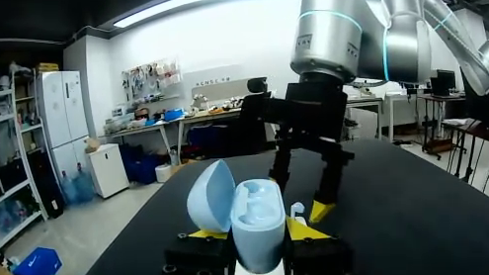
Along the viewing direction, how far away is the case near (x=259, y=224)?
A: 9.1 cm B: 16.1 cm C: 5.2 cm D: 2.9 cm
A: 9.1 cm
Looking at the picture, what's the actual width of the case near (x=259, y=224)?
2.5 cm
